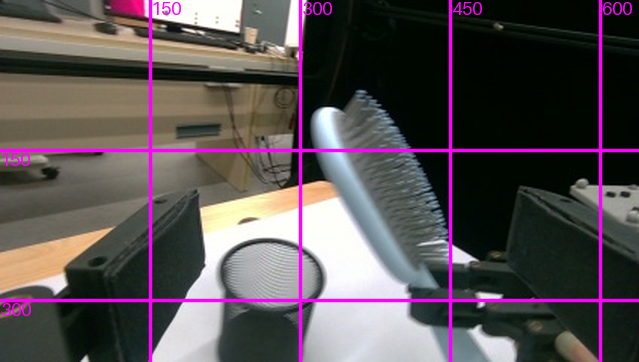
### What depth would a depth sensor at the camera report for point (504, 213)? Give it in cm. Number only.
116.2

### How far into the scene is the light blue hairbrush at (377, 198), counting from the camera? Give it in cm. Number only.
17.2

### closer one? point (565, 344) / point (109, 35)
point (565, 344)

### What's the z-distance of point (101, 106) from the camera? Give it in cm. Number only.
120.8

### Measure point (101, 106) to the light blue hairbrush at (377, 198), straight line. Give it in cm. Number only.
136.7

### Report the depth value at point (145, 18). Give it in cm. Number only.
144.9

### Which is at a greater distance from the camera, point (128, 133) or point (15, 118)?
point (128, 133)

